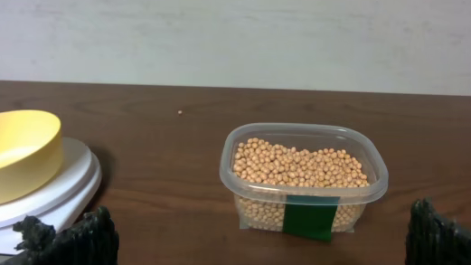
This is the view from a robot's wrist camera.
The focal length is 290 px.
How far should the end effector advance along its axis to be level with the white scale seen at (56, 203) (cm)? Around 15.9 cm forward.
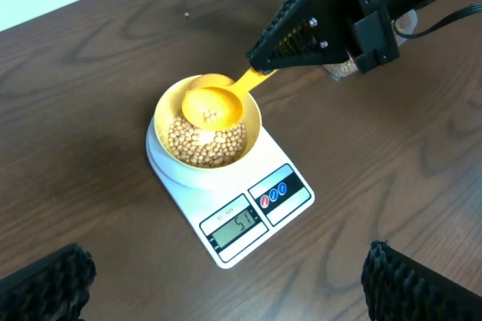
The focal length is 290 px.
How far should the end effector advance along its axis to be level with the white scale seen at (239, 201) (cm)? Around 22.7 cm forward.
